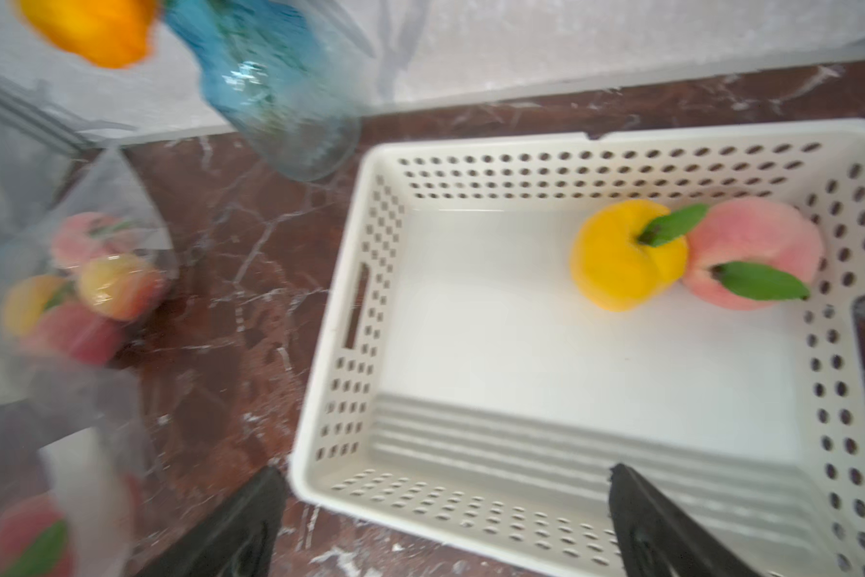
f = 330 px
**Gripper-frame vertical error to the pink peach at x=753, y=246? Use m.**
0.022 metres up.

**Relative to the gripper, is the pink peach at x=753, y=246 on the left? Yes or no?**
No.

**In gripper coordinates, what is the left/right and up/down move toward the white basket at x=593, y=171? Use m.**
0.116 metres to the right, 0.053 metres up.

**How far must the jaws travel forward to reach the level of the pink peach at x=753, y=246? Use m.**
0.131 metres.

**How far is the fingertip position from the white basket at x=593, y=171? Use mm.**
244 millimetres.

